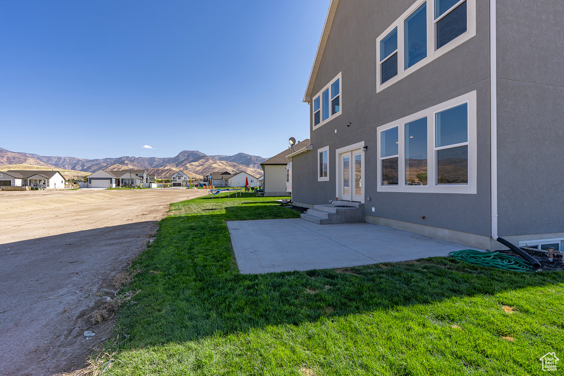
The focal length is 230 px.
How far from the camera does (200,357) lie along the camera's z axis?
70.2 inches

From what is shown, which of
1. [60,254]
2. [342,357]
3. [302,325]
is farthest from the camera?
[60,254]

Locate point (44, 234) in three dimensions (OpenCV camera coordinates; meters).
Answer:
(-7.32, 1.44, 6.93)

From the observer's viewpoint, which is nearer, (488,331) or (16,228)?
(488,331)

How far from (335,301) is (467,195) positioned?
4062 mm

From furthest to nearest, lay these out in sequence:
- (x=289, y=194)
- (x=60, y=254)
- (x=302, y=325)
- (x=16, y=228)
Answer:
(x=289, y=194)
(x=16, y=228)
(x=60, y=254)
(x=302, y=325)

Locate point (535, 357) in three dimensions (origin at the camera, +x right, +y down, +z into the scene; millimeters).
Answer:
(1916, 1282, 1701)

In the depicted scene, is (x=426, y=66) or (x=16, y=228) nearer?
(x=426, y=66)

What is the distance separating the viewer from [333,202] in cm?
978

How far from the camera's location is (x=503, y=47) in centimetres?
431

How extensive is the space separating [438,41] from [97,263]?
8862mm

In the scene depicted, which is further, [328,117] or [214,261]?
[328,117]

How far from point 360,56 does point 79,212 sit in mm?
16320

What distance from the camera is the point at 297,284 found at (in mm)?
3053

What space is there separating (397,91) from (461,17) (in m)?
1.96

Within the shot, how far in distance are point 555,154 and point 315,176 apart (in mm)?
8663

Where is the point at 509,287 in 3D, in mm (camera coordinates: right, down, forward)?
(2909, 1269, 2883)

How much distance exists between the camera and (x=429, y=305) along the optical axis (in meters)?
2.46

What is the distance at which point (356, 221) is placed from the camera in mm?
8164

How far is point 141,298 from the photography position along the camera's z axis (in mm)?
2832

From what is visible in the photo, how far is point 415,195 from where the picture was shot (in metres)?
6.00

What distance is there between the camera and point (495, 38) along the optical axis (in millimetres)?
4289

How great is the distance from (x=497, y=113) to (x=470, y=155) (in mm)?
850
